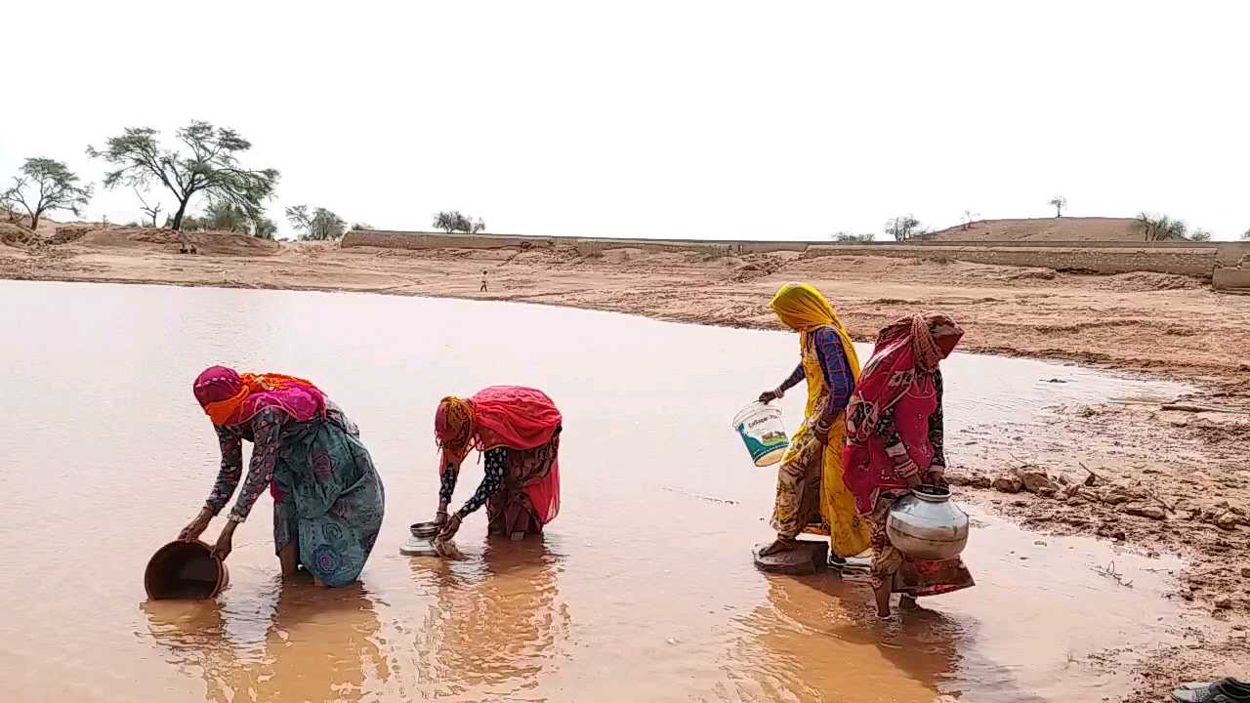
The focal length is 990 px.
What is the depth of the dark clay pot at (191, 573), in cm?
441.8
